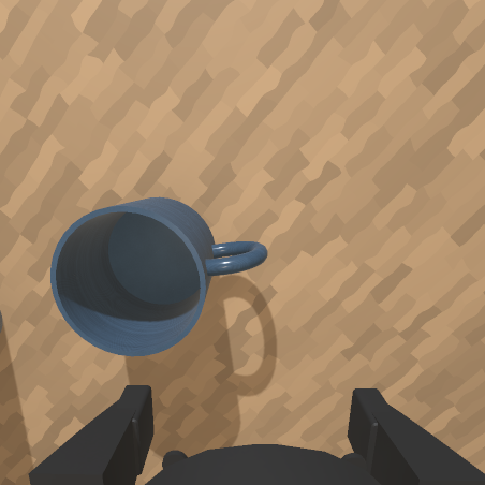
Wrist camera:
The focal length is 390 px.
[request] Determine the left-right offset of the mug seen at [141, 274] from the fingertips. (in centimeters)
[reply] Compared with the fingertips, the mug seen at [141, 274] sits off to the side by 7.8 cm left.
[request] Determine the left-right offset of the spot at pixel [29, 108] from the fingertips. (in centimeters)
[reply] Compared with the fingertips, the spot at pixel [29, 108] sits off to the side by 14.9 cm left.
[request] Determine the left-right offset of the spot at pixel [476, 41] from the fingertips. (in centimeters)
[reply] Compared with the fingertips, the spot at pixel [476, 41] sits off to the side by 15.1 cm right.
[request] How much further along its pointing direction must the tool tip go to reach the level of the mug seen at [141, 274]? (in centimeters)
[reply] For the fingertips to be even with the mug seen at [141, 274], the arm must advance 18.1 cm.
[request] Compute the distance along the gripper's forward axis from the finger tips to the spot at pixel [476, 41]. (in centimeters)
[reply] The approach-axis offset between the TCP and the spot at pixel [476, 41] is 18.5 cm.
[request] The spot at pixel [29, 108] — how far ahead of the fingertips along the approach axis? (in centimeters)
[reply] The axial distance from the jaws to the spot at pixel [29, 108] is 18.8 cm.
